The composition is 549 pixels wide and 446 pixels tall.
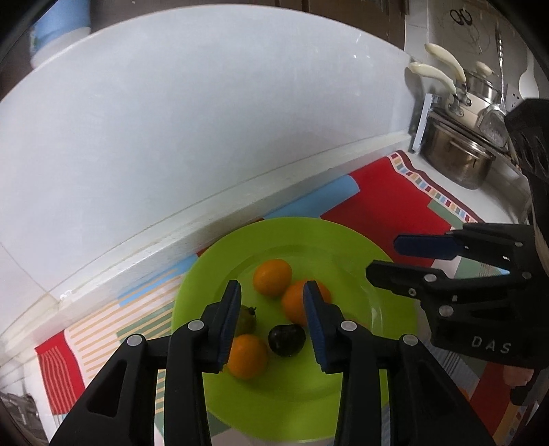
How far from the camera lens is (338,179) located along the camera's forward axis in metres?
0.289

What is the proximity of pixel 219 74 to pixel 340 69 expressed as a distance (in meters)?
0.156

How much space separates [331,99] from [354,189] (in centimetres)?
13.4

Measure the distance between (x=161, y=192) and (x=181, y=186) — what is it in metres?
0.020

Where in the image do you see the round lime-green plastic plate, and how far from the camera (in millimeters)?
[343, 240], 216 millimeters

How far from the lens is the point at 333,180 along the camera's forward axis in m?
0.287

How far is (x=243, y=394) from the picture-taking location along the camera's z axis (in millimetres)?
124

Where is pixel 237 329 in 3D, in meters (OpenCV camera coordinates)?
(-0.026, 0.074, 0.148)

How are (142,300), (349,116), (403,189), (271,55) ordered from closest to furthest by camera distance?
(271,55) → (142,300) → (349,116) → (403,189)

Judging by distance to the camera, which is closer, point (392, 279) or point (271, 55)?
point (392, 279)

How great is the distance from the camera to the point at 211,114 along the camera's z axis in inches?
5.97

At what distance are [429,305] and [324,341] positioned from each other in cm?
5.2

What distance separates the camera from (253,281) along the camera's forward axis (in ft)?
0.588

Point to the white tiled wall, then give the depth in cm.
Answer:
[206, 120], 15.3 cm

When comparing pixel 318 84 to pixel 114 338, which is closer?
pixel 114 338

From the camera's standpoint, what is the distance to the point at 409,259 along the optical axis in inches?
8.33

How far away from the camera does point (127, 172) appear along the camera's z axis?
5.34 inches

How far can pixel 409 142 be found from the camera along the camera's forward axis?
396 millimetres

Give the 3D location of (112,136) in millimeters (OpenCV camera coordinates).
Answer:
(-118, -71, 110)
